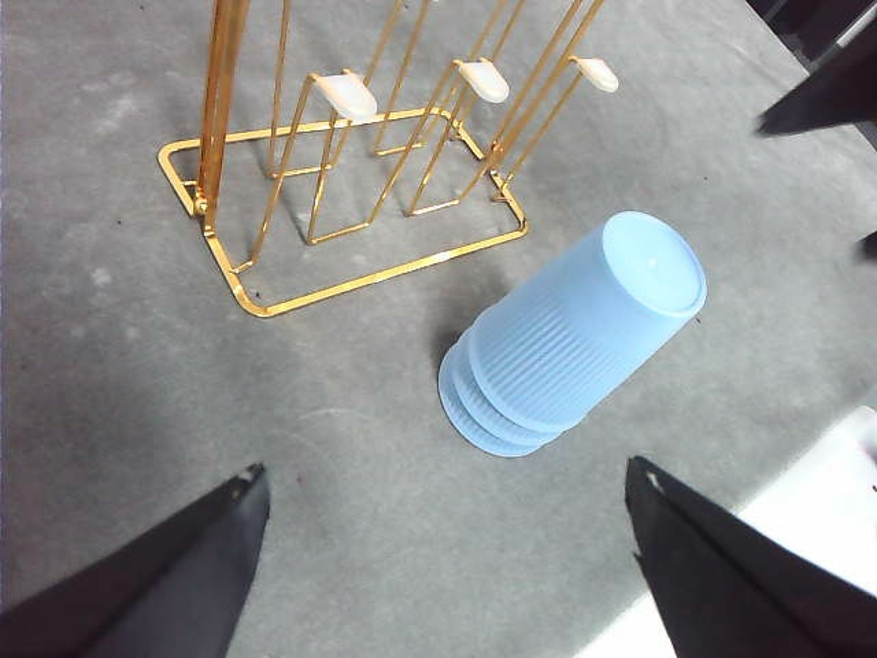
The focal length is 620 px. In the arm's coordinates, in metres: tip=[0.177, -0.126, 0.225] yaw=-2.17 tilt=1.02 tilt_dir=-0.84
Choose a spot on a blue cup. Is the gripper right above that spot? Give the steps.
Blue cup: pixel (550, 350)
Where the gripper would land: (290, 648)
Offset right in the image ≈ 0.092 m
Offset up in the image ≈ 0.119 m
Image right, in the arm's axes = (cos(yaw), sin(yaw)) = (cos(-2.17), sin(-2.17)) = (-0.564, -0.826)
Image up, in the arm's axes = (-sin(yaw), cos(yaw)) = (0.826, -0.564)
Move = offset right × image right + offset up × image up = 0.092 × (-0.564, -0.826) + 0.119 × (0.826, -0.564) = (0.046, -0.143) m
Target = tip + move = (0.177, -0.126) + (0.046, -0.143) = (0.223, -0.269) m
Length of the move = √(0.046² + (-0.143)²) = 0.150 m
Lined up (within 0.02 m)? 0.150 ≥ 0.02, so no
